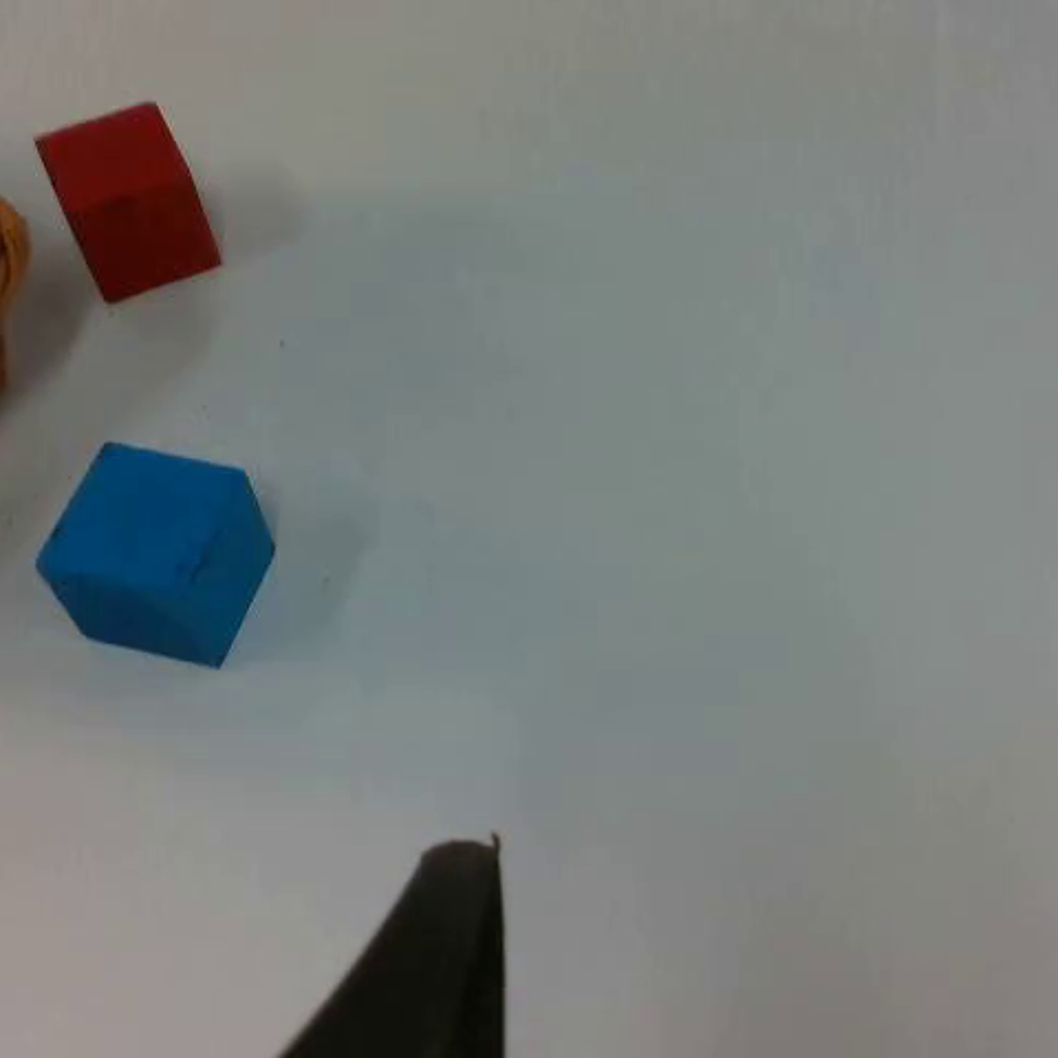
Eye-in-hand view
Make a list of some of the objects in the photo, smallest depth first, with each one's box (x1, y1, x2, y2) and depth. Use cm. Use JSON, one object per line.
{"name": "blue cube", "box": [37, 443, 273, 668], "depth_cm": 41.2}
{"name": "red cube", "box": [37, 104, 220, 302], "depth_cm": 50.2}

